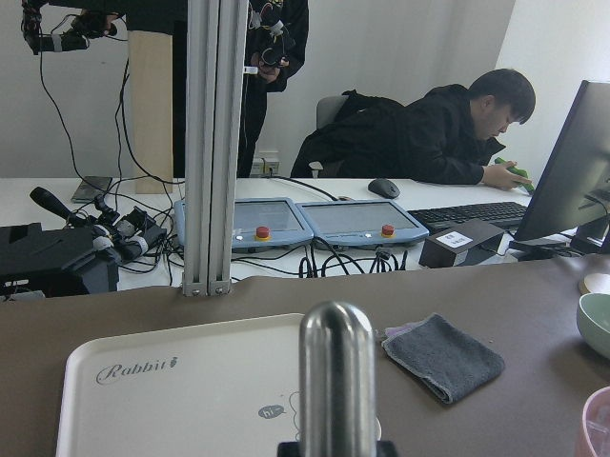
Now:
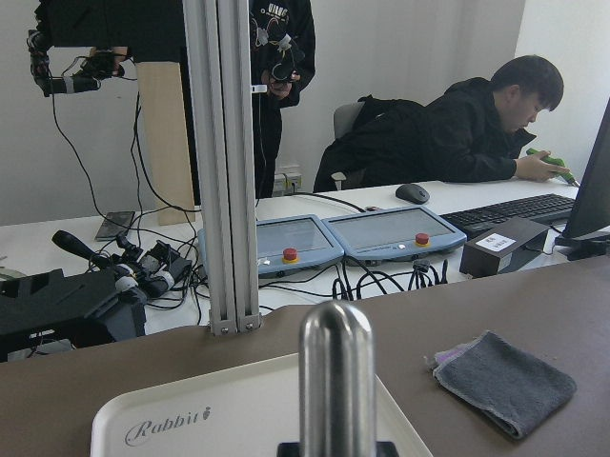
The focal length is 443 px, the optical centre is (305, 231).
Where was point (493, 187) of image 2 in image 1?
[460, 190]
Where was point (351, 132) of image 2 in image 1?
[332, 124]
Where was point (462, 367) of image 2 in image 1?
[408, 341]
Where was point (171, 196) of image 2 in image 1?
[150, 166]
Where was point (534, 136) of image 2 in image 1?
[503, 146]
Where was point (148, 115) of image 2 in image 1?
[135, 84]
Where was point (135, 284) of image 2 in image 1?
[111, 244]
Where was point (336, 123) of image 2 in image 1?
[319, 113]
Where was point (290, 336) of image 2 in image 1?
[256, 303]
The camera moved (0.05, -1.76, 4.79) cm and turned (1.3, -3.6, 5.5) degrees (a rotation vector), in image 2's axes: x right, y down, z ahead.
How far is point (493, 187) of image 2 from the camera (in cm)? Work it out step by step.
Match in image 1: (460, 190)
Lens distortion: small
Corrected for the turn = (460, 190) rotated by (-1.3, 3.6, -5.5) degrees = (487, 183)
Shift in x = 487 - 493 = -6 px, too small to triangulate
Depth: about 142.2 cm
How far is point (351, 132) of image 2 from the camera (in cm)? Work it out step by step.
Match in image 1: (332, 124)
Lens distortion: small
Corrected for the turn = (332, 124) rotated by (-1.3, 3.6, -5.5) degrees = (350, 131)
Shift in x = 350 - 351 = -1 px, too small to triangulate
Depth: about 198.0 cm
